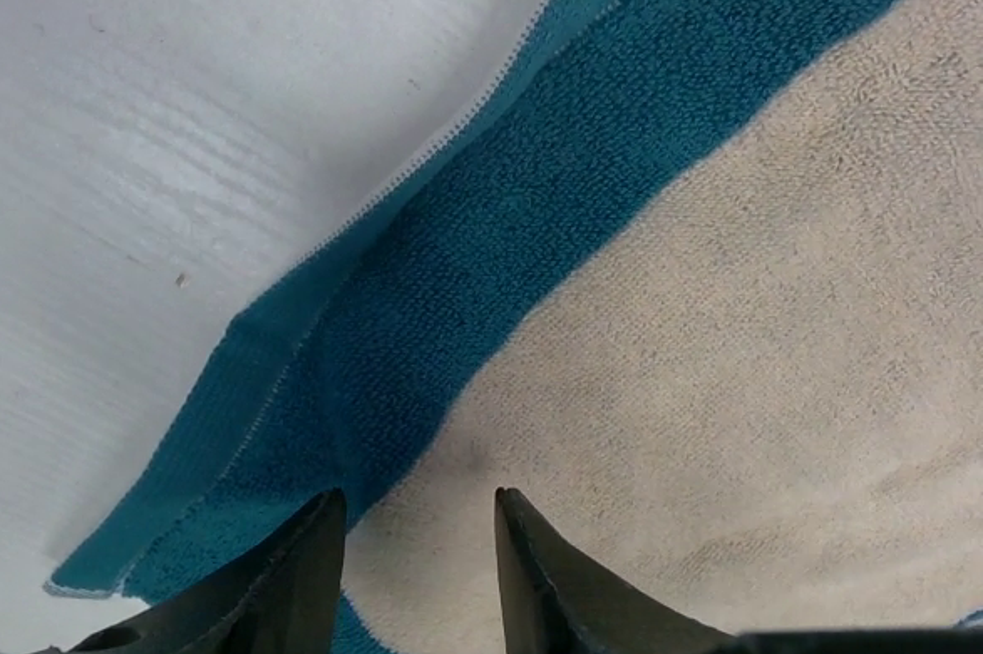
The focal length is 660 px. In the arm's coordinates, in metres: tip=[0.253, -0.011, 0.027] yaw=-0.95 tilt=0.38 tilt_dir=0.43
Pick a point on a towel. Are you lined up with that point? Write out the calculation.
Towel: at (665, 296)
Going straight down, the gripper lands at: (419, 456)
Offset right in the picture ≈ 0.057 m
Offset up in the picture ≈ 0.040 m
Picture right, in the arm's axes = (cos(yaw), sin(yaw)) = (cos(-0.95), sin(-0.95)) = (0.582, -0.813)
Picture up, in the arm's axes = (-sin(yaw), cos(yaw)) = (0.813, 0.582)
Move = offset right * picture right + offset up * picture up = 0.057 * (0.582, -0.813) + 0.040 * (0.813, 0.582) = (0.066, -0.023) m
New position = tip + move = (0.253, -0.011) + (0.066, -0.023) = (0.319, -0.034) m
Length of the move = sqrt(0.066^2 + (-0.023)^2) = 0.070 m
Lined up (within 0.02 m)? 0.070 >= 0.02, so no
